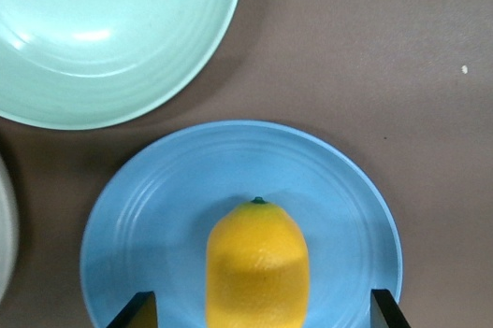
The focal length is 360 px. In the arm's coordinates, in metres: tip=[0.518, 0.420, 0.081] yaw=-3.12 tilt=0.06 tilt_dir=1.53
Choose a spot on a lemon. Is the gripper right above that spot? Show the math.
Lemon: at (257, 278)
Spot straight below the gripper: (265, 277)
Error right in the picture: about -0.004 m
Error up in the picture: about 0.000 m
Picture right, in the arm's axes = (cos(yaw), sin(yaw)) = (cos(-3.12), sin(-3.12)) = (-1.000, -0.022)
Picture up, in the arm's axes = (-sin(yaw), cos(yaw)) = (0.022, -1.000)
Move = error right * picture right + error up * picture up = -0.004 * (-1.000, -0.022) + 0.000 * (0.022, -1.000) = (0.004, 0.000) m
New position = tip + move = (0.518, 0.420) + (0.004, 0.000) = (0.522, 0.420) m
Length of the move = sqrt(0.004^2 + 0.000^2) = 0.004 m
Lined up (within 0.02 m)? 0.004 < 0.02, so yes
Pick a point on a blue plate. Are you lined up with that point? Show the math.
Blue plate: at (153, 220)
Spot straight below the gripper: (265, 277)
Error right in the picture: about -0.072 m
Error up in the picture: about 0.016 m
Picture right, in the arm's axes = (cos(yaw), sin(yaw)) = (cos(-3.12), sin(-3.12)) = (-1.000, -0.022)
Picture up, in the arm's axes = (-sin(yaw), cos(yaw)) = (0.022, -1.000)
Move = error right * picture right + error up * picture up = -0.072 * (-1.000, -0.022) + 0.016 * (0.022, -1.000) = (0.072, -0.014) m
New position = tip + move = (0.518, 0.420) + (0.072, -0.014) = (0.590, 0.406) m
Length of the move = sqrt(0.072^2 + (-0.014)^2) = 0.073 m
Lined up (within 0.02 m)? 0.073 >= 0.02, so no
